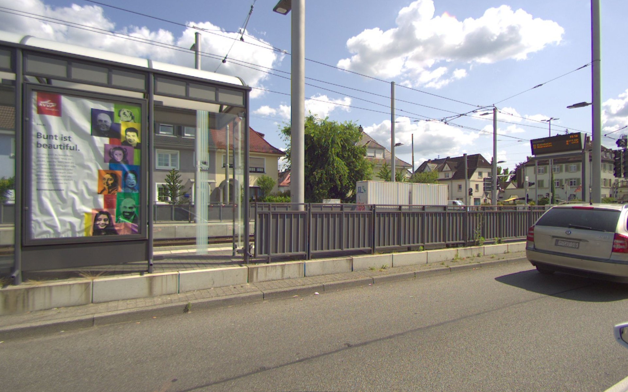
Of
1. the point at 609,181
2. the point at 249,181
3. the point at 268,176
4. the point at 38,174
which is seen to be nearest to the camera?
the point at 38,174

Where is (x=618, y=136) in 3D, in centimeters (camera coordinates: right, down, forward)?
(1551, -290, 1634)

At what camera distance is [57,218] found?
13.1ft

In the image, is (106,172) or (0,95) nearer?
(106,172)

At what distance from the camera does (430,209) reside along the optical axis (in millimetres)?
7235

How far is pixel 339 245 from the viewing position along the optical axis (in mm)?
5997

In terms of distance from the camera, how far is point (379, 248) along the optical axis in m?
6.56

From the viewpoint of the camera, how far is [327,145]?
32.3m

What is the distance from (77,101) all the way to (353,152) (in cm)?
3047

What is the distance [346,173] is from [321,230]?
27090 mm

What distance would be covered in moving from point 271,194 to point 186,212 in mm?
13800

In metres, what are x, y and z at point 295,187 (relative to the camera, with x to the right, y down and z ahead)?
(-0.32, -0.15, 5.70)

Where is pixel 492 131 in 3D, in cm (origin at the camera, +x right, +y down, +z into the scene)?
(1464, -512, 2642)

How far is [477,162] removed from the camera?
77.2 m

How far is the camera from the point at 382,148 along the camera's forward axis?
42.9m

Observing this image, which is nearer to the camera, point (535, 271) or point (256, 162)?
point (535, 271)

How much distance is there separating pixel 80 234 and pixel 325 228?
3.60 meters

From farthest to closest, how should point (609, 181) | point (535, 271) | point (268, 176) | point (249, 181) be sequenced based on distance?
point (609, 181) > point (249, 181) > point (268, 176) > point (535, 271)

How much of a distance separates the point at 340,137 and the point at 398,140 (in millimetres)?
14897

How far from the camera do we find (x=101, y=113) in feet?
13.8

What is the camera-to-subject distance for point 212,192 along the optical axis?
30.6m

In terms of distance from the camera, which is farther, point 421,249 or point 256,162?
point 256,162

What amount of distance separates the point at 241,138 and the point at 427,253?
4.56 m
